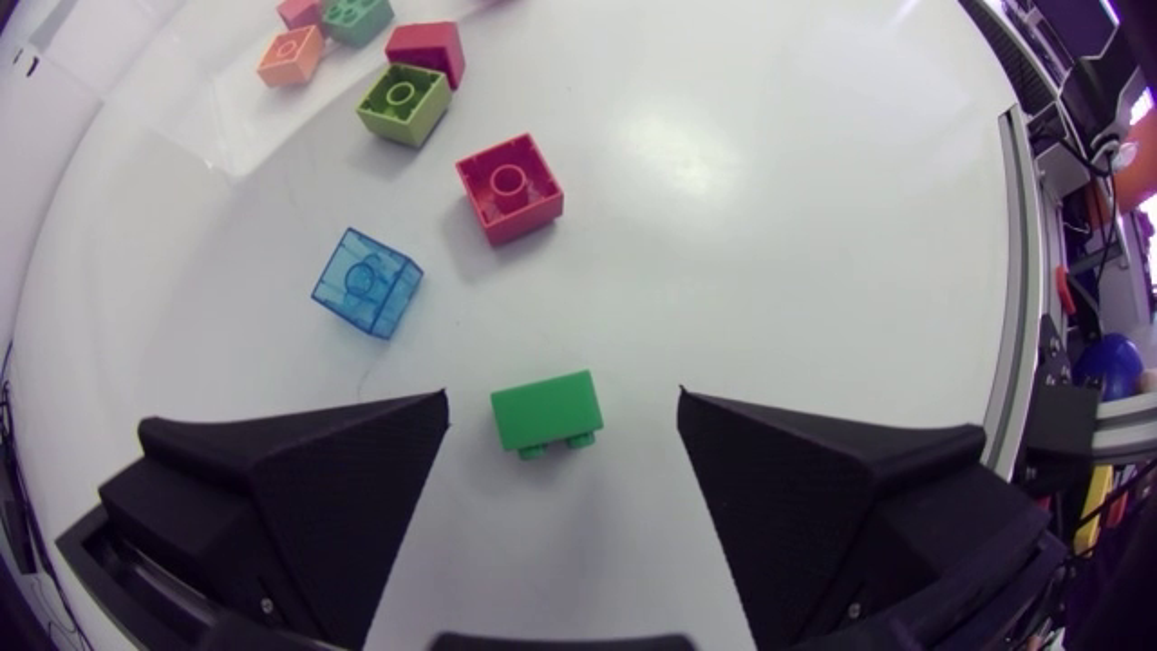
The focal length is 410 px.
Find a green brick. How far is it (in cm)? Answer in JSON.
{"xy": [548, 415], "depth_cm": 12.1}
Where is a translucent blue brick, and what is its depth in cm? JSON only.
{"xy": [367, 283], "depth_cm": 14.0}
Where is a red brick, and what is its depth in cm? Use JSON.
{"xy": [510, 187], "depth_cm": 15.7}
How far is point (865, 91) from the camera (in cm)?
19.7
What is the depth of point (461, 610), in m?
0.130
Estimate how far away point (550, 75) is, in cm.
18.7
